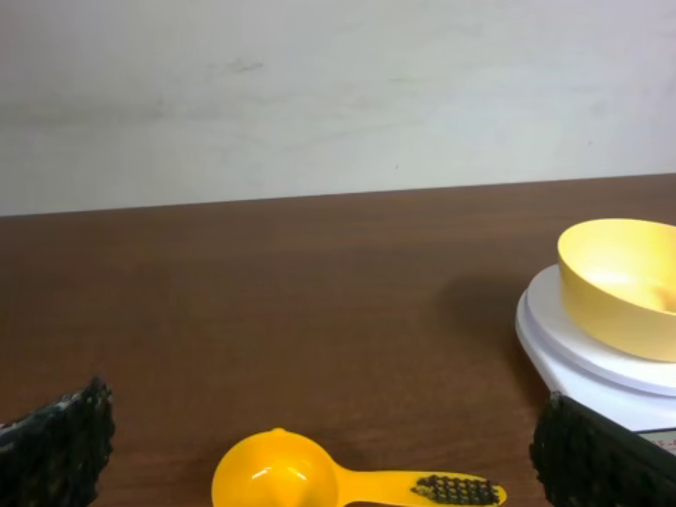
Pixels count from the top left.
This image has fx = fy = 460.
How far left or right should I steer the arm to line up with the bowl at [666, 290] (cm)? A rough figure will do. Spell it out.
twenty-four centimetres to the right
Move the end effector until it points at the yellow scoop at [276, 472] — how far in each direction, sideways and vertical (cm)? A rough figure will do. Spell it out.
three centimetres to the left, fourteen centimetres down
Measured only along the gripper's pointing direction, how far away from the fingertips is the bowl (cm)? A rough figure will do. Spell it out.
twenty-two centimetres
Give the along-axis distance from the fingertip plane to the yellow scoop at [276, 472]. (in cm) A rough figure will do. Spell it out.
ten centimetres
